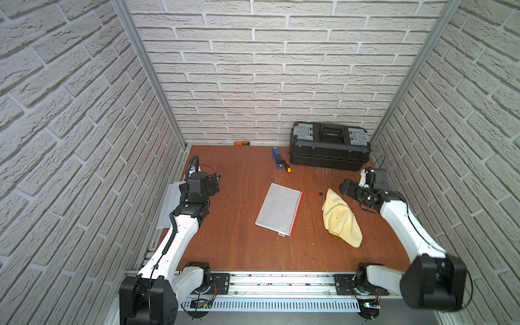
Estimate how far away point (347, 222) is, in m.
0.888
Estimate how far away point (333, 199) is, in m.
0.977
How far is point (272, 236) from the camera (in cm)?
87.8
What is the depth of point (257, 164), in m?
1.137
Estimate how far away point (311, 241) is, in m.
0.864
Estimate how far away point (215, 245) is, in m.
0.851
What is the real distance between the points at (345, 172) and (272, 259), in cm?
61.4
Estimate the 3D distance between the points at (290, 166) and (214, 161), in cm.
44.7
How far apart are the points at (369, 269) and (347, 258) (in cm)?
19.0
